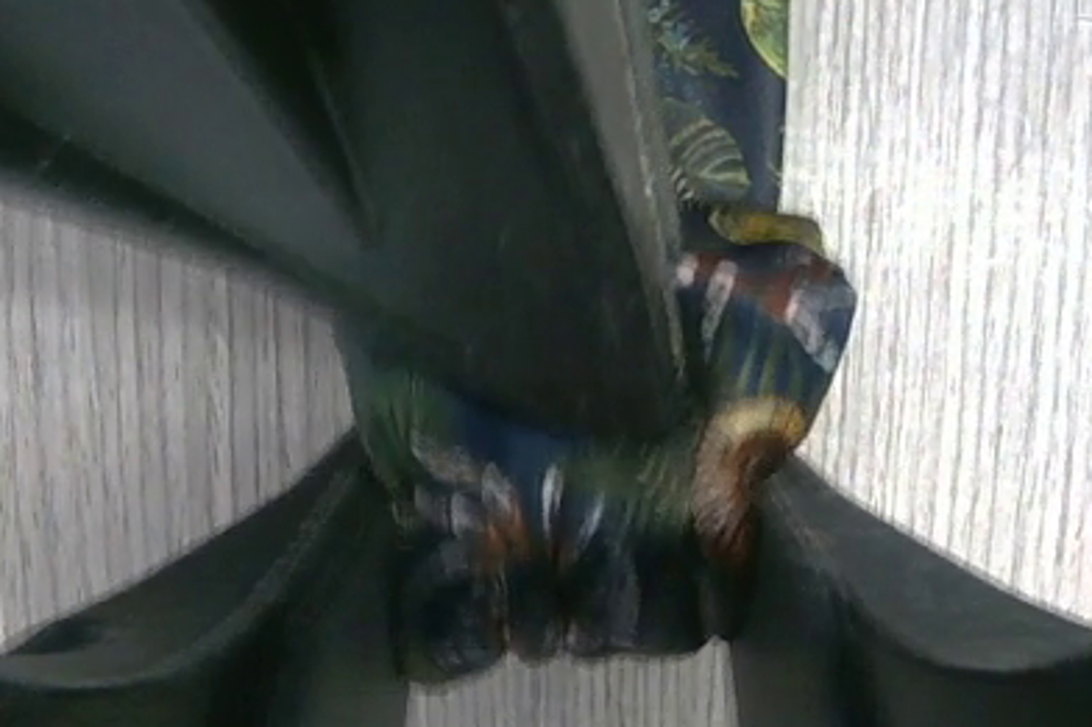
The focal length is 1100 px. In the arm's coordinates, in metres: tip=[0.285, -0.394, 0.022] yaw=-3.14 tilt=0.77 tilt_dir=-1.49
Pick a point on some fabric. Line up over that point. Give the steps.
Fabric: pixel (547, 541)
Where the gripper would land: (571, 429)
Error right in the picture ≈ 0.001 m
Error up in the picture ≈ -0.002 m
Picture right, in the arm's axes = (cos(yaw), sin(yaw)) = (cos(-3.14), sin(-3.14)) = (-1.000, -0.002)
Picture up, in the arm's axes = (-sin(yaw), cos(yaw)) = (0.002, -1.000)
Move = error right × picture right + error up × picture up = 0.001 × (-1.000, -0.002) + (-0.002) × (0.002, -1.000) = (-0.001, 0.002) m
Target = tip + move = (0.285, -0.394) + (-0.001, 0.002) = (0.284, -0.392) m
Length of the move = √((-0.001)² + 0.002²) = 0.002 m
Lined up before the move (within 0.02 m)? 0.002 < 0.02, so yes
